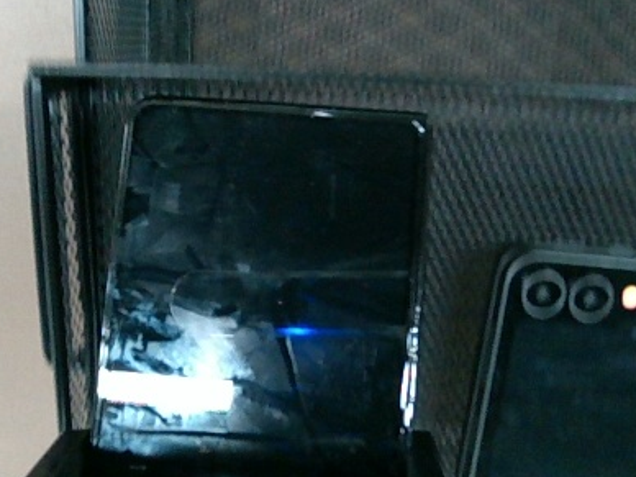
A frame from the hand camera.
1. At what distance from the camera does the point at (169, 187) appear (mm)?
146 millimeters.
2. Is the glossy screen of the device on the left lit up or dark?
Dark, with reflections
3. The black phone at (256, 289) — depth (mm)?
146 millimeters.
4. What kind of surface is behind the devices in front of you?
The devices are against a dark mesh surface.
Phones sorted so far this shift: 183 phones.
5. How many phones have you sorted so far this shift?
183 phones
6. Tell me: the point at (15, 471) or the point at (341, 222), which is nearer the camera?
The point at (341, 222).
7. Which is nearer in depth, the point at (166, 12) or the point at (168, 425)?
The point at (168, 425).
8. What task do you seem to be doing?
Handling phones at a mesh holder
